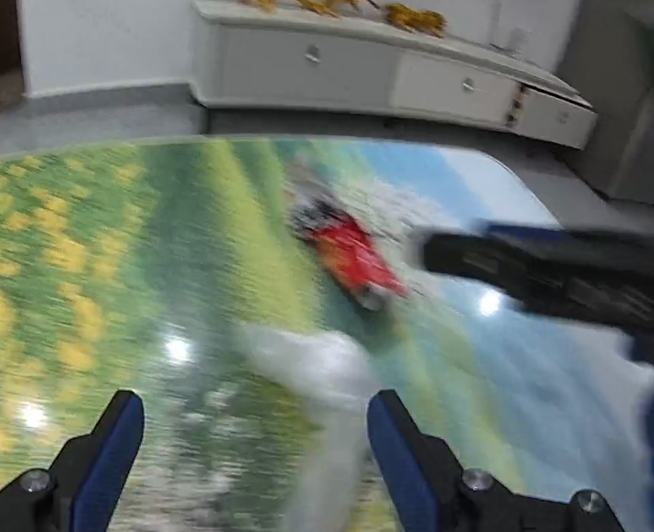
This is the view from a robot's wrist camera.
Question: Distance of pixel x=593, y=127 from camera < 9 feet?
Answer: yes

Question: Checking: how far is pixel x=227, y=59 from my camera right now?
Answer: 3.5 feet

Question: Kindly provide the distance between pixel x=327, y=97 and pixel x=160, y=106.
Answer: 2.0 feet

